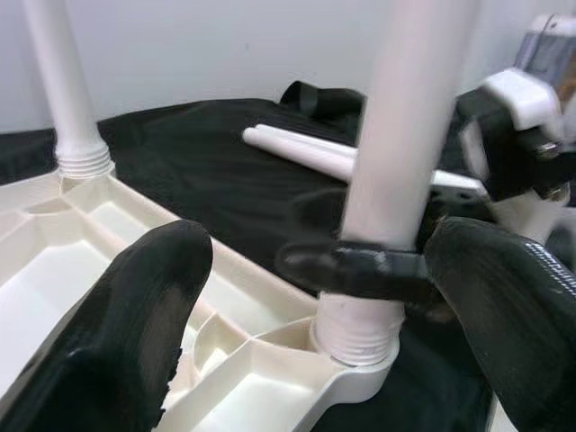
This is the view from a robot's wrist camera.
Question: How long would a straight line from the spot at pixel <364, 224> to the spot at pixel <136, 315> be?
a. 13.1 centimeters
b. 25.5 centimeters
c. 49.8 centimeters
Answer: a

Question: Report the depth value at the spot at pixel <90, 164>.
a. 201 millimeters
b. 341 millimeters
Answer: b

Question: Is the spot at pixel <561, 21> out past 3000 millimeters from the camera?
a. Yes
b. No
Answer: b

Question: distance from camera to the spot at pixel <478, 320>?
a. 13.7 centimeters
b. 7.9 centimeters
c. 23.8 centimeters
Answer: b

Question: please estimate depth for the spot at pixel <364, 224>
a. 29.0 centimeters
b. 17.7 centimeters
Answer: b

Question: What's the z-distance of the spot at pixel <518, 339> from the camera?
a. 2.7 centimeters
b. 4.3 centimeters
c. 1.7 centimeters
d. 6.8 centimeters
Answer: d

